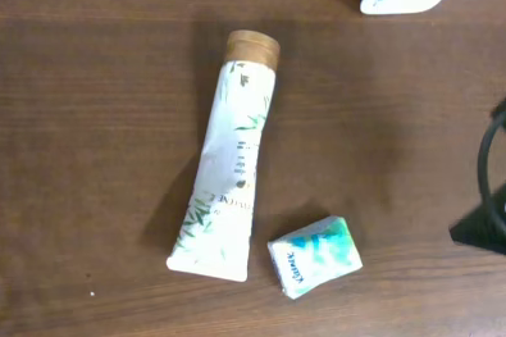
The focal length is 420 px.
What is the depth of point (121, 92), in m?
0.373
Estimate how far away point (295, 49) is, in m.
0.410
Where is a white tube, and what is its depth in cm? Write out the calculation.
Location: (210, 251)
Opposite edges: (205, 274), (248, 32)
Span in the image = √((248 - 205)² + (274 - 32)²) = 246 px
Real span ≈ 20.9 cm
Distance = focal length × real span / span in the image = 420 × 20.9 / 246 = 35.7 cm
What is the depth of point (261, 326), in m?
0.390
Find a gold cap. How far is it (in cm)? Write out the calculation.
Location: (253, 46)
Opposite edges: (226, 43), (278, 53)
Span in the image = √((278 - 226)² + (53 - 43)²) = 53 px
Real span ≈ 4.5 cm
Distance = focal length × real span / span in the image = 420 × 4.5 / 53 = 35.7 cm
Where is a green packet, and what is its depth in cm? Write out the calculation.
Location: (315, 255)
Opposite edges: (277, 272), (352, 240)
Span in the image = √((352 - 277)² + (272 - 240)²) = 82 px
Real span ≈ 7.3 cm
Distance = focal length × real span / span in the image = 420 × 7.3 / 82 = 37.4 cm
